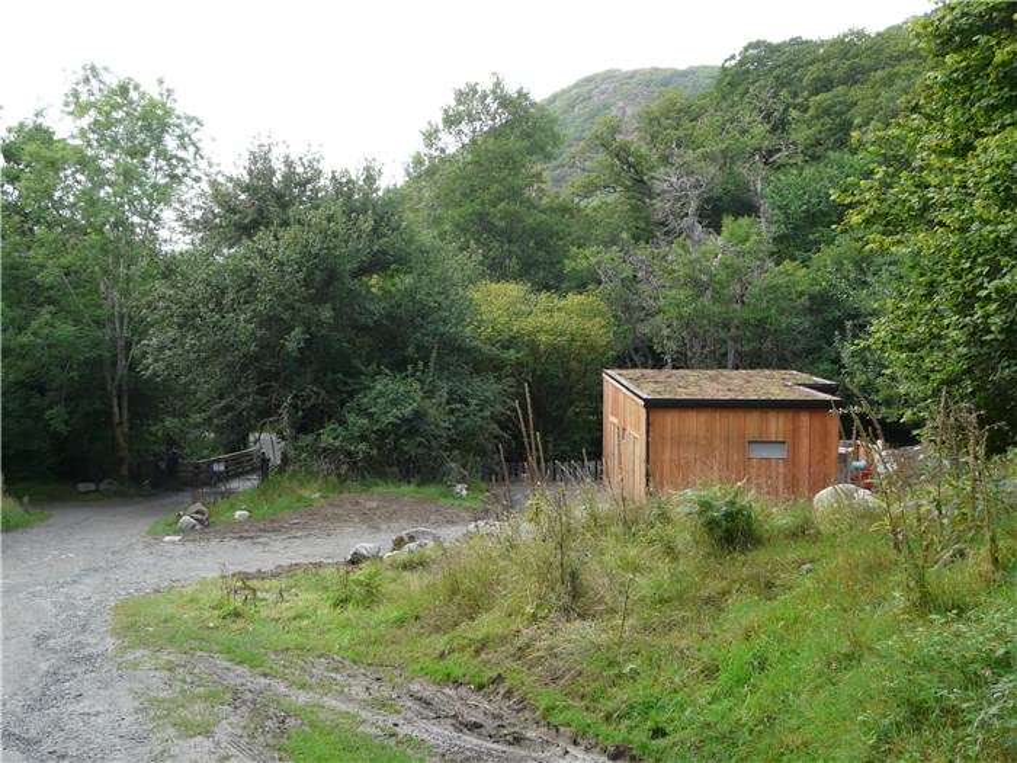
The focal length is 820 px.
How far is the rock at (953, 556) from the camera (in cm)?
579.3
